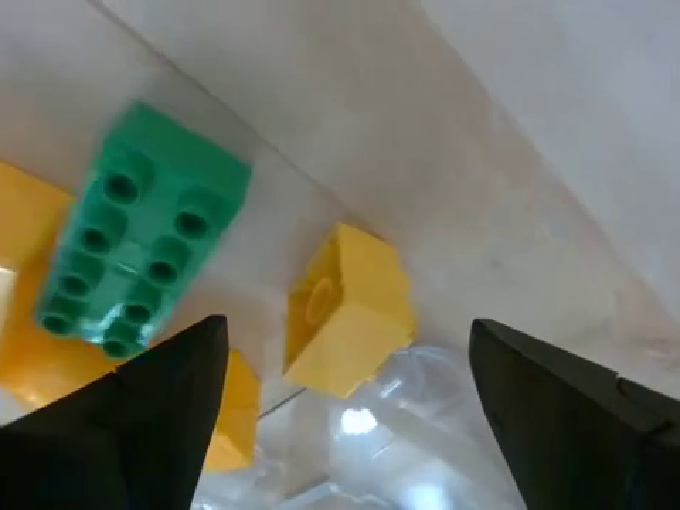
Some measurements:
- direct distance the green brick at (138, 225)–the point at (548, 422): 91 millimeters.
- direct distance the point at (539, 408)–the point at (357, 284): 47 millimeters.
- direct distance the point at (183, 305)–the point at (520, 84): 112 millimeters.
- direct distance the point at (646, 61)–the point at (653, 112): 13 millimeters.
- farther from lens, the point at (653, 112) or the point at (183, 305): The point at (183, 305).
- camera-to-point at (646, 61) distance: 105 millimeters.
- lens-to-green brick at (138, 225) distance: 102 millimeters.
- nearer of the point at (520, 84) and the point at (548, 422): The point at (548, 422).
